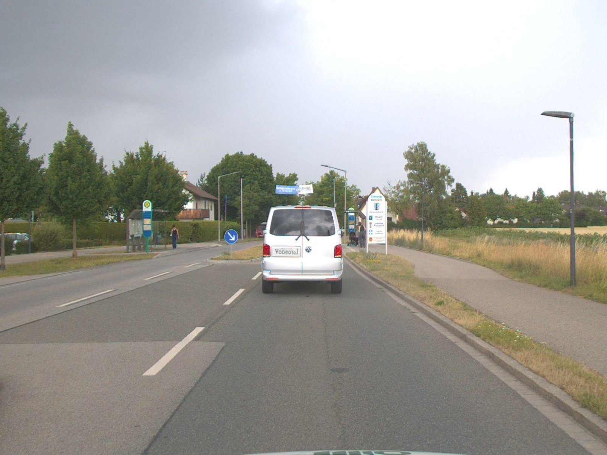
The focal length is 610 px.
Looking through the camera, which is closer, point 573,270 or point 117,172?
point 573,270

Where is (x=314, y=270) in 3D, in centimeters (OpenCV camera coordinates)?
(25, 90, 1328)

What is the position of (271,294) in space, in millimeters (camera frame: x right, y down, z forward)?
(-726, 1446, 14033)

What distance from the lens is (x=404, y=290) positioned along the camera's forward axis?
13884mm

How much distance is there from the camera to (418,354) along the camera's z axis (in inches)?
292

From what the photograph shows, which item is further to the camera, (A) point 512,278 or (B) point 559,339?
(A) point 512,278

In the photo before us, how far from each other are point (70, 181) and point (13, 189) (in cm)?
717

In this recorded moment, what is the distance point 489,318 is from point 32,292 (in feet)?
36.4

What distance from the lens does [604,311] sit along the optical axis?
36.4 feet

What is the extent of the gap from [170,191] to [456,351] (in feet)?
122

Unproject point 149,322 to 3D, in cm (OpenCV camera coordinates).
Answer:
(-242, 143, 974)

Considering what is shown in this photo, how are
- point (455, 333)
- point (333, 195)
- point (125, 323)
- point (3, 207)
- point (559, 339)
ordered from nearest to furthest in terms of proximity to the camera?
point (559, 339) < point (455, 333) < point (125, 323) < point (3, 207) < point (333, 195)

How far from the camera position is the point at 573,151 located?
14.5m

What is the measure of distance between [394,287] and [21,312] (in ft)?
26.2

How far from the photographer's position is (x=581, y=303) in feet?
40.0

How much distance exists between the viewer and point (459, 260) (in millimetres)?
27231

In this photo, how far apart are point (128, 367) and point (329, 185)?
70.3 m

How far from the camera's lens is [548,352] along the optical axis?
6.92 m

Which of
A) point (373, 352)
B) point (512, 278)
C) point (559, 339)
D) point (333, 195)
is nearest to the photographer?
point (373, 352)

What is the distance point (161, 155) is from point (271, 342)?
124ft

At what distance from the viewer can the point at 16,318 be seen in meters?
10.4

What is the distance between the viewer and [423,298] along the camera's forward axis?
487 inches

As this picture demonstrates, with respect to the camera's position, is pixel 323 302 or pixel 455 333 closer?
pixel 455 333
